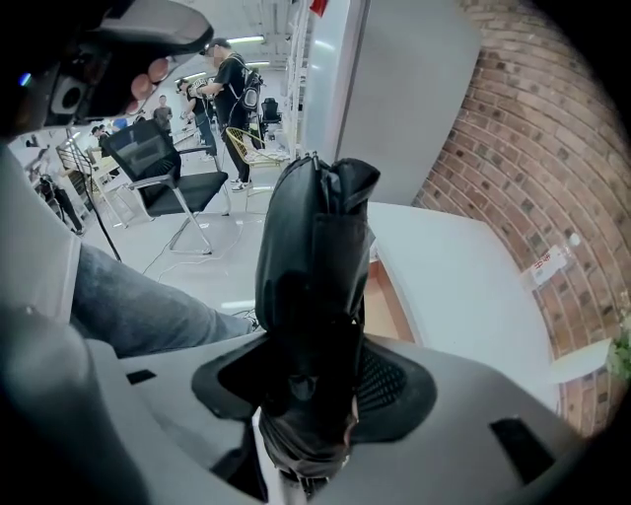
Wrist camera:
How far into the scene is the spot at (430, 337), counting from the camera? about 139 mm
I want to know how far the folded black umbrella at (310, 295) is from the spot at (208, 160). about 3511 mm
Which is more close to camera, the spot at (310, 180) or the spot at (208, 160)? the spot at (310, 180)
At what distance from the camera does the spot at (242, 300) appear? about 870 mm
